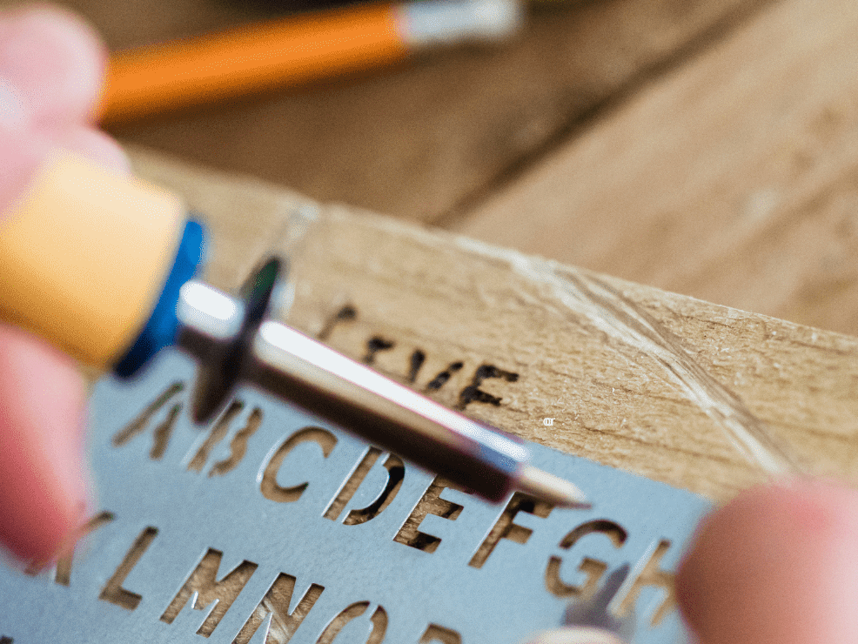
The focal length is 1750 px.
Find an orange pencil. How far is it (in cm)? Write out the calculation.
Location: (301, 51)
Edge pixels: (107, 91), (520, 3)
Span in the image = sqrt((520 - 107)^2 + (91 - 3)^2) = 422 px
True span ≈ 7.9 cm
Distance = focal length * true span / span in the image = 1750 * 7.9 / 422 = 32.8 cm
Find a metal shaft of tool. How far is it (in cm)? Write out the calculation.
Location: (367, 402)
Edge pixels: (180, 307), (582, 505)
Span in the image = sqrt((582 - 180)^2 + (505 - 307)^2) = 448 px
True span ≈ 5.4 cm
Distance = focal length * true span / span in the image = 1750 * 5.4 / 448 = 21.1 cm
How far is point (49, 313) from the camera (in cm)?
19.0
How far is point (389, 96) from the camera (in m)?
0.33
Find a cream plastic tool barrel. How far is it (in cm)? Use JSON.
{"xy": [75, 260], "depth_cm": 18.8}
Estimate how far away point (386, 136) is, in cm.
32.6
